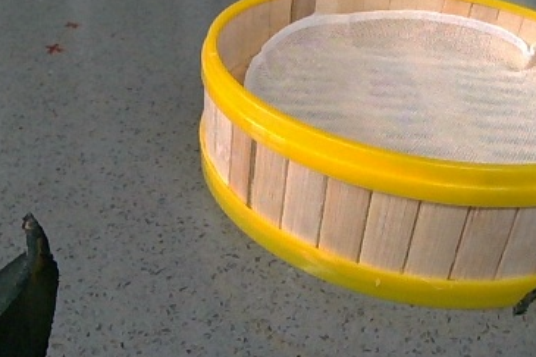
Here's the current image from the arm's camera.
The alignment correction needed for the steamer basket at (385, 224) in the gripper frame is 4.4cm to the right and 6.7cm down.
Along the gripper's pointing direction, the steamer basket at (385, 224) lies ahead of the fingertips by 9.6cm.
